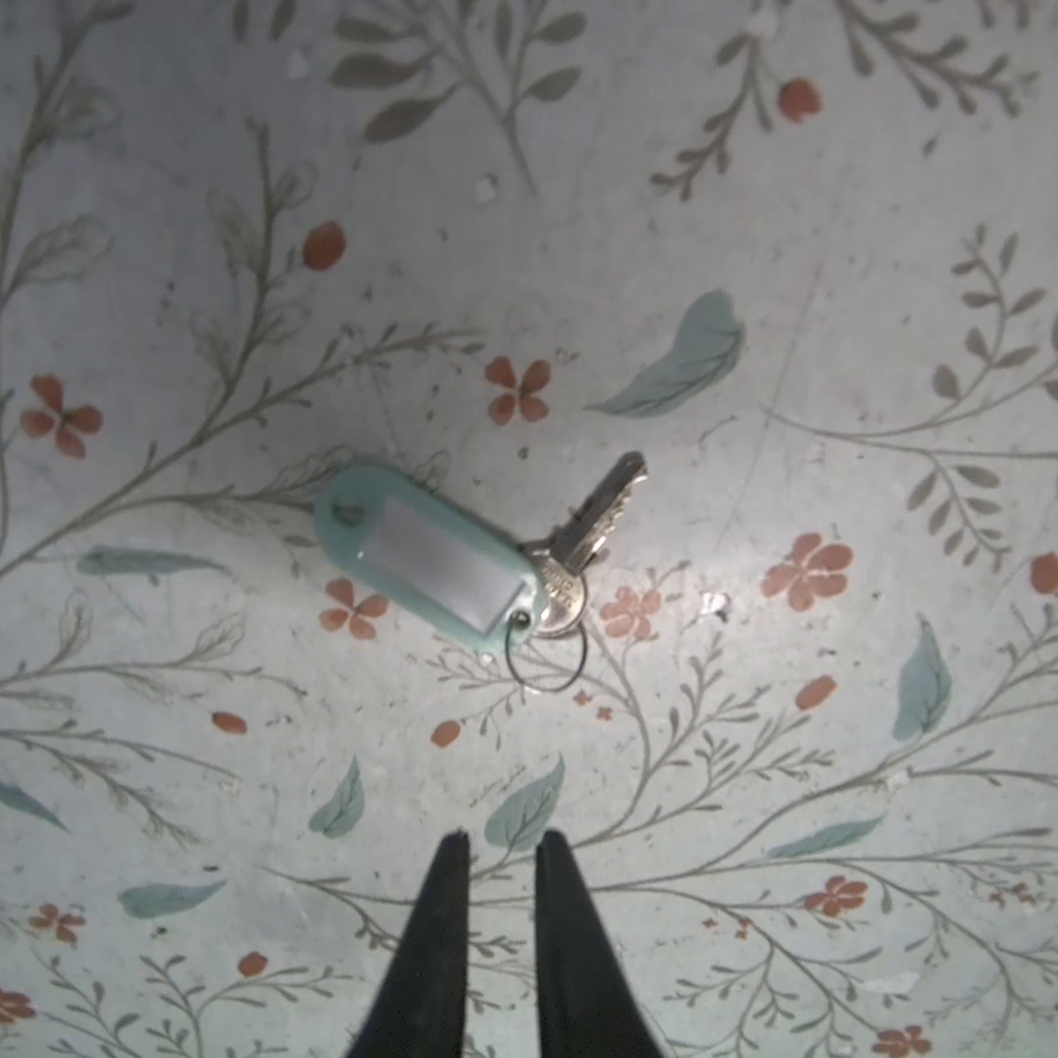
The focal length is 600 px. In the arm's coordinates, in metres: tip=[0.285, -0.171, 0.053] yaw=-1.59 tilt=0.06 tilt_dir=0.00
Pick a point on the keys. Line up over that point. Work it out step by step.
Keys: pixel (586, 530)
Where the gripper would land: (492, 694)
Error right in the image ≈ 0.018 m
Error up in the image ≈ 0.038 m
Image right, in the arm's axes = (cos(yaw), sin(yaw)) = (cos(-1.59), sin(-1.59)) = (-0.019, -1.000)
Image up, in the arm's axes = (-sin(yaw), cos(yaw)) = (1.000, -0.019)
Move = error right * image right + error up * image up = 0.018 * (-0.019, -1.000) + 0.038 * (1.000, -0.019) = (0.038, -0.019) m
Goal = tip + move = (0.285, -0.171) + (0.038, -0.019) = (0.323, -0.190) m
Length of the move = sqrt(0.038^2 + (-0.019)^2) = 0.042 m
Lined up before the move (within 0.02 m)? 0.042 >= 0.02, so no
